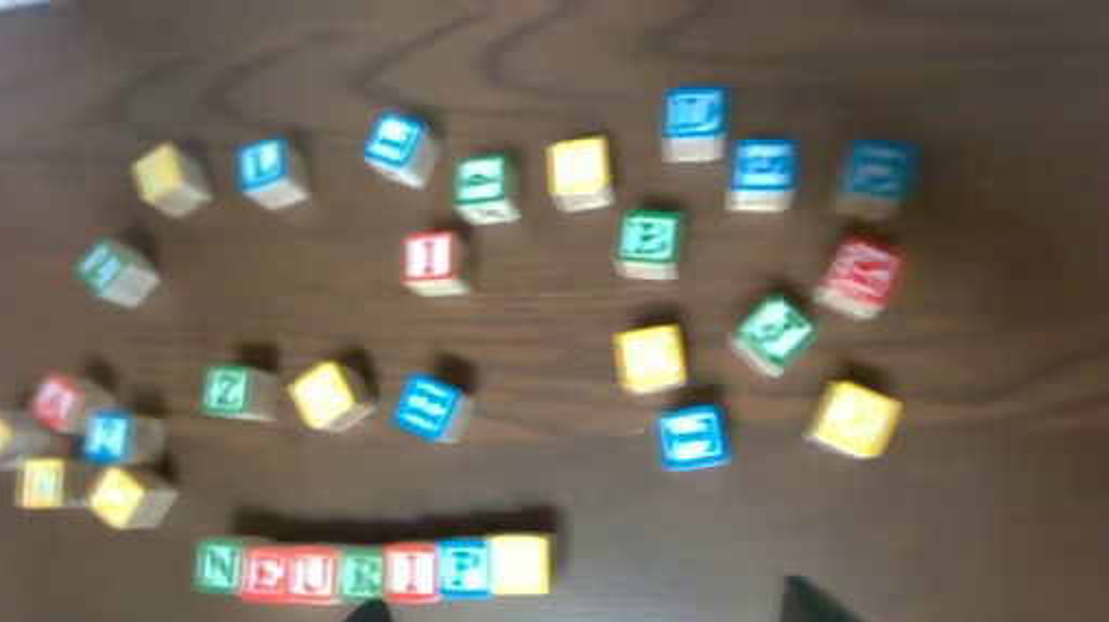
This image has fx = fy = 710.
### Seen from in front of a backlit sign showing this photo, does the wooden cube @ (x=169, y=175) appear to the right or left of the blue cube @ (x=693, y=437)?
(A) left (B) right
(A)

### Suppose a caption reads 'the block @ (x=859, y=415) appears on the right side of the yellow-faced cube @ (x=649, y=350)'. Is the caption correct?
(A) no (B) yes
(B)

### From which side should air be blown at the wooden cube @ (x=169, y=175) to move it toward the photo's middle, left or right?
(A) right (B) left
(B)

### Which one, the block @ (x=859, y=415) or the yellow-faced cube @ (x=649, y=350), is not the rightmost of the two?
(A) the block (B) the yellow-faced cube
(B)

